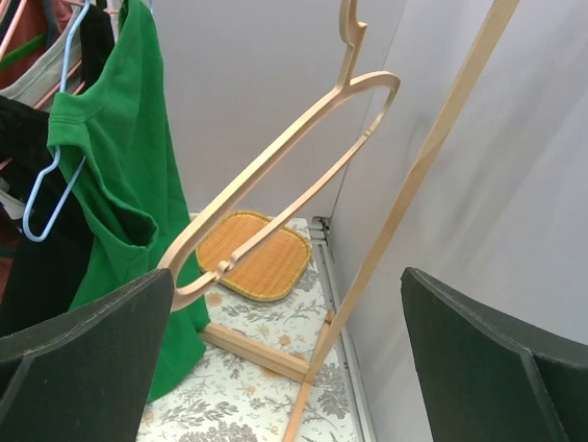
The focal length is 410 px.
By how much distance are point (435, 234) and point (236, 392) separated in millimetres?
364

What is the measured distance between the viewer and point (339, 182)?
2.919 ft

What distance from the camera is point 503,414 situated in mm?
79

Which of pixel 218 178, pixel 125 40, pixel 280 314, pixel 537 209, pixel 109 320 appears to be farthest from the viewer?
pixel 218 178

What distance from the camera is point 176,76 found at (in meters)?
0.697

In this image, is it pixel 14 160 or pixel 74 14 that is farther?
pixel 74 14

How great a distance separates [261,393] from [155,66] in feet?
1.573

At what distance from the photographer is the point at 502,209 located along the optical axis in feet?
1.269

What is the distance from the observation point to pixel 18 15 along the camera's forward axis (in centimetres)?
37.0

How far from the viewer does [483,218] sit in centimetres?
41.3

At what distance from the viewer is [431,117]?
532 mm

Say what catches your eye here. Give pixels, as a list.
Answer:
- hanger [265, 167]

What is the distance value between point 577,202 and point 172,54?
611 millimetres

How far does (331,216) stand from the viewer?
95.0cm

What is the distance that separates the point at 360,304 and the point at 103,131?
19.86 inches

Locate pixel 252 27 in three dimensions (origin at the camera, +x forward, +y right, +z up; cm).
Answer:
(65.9, -6.7, 31.1)

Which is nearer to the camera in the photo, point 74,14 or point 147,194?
point 74,14

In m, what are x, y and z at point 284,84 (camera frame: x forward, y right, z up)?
(0.729, -0.017, 0.242)
